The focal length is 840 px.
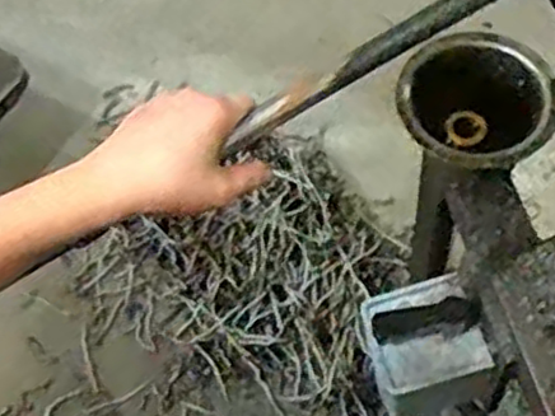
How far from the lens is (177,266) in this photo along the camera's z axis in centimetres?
149.3

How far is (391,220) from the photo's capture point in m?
1.49

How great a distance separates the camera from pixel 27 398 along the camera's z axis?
1409 mm

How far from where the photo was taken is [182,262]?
1.49 m

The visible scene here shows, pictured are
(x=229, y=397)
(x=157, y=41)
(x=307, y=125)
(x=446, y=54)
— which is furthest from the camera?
(x=157, y=41)

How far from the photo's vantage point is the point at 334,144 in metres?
1.66

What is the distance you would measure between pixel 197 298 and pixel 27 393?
1.042ft

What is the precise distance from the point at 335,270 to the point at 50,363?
0.51 meters

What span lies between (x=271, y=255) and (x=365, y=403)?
0.925ft

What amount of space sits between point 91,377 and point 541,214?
3.094ft

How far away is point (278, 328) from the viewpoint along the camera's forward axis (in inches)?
54.85

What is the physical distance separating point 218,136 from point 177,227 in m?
1.00

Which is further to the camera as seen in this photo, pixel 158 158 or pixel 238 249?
pixel 238 249

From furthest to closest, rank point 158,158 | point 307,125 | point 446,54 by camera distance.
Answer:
point 307,125 → point 446,54 → point 158,158

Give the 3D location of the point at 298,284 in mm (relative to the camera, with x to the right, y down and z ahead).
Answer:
(36, 126, 1386)

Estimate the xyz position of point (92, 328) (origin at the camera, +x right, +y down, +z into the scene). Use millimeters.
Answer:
(-319, 209, 1472)

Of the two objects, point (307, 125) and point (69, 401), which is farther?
point (307, 125)

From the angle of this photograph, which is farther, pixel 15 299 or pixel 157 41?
pixel 157 41

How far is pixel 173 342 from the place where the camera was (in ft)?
4.68

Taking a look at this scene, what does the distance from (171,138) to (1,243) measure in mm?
110

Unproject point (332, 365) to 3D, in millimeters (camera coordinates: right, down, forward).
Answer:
(90, 254, 1357)

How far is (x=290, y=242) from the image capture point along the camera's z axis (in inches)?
54.19

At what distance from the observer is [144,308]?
4.837 feet
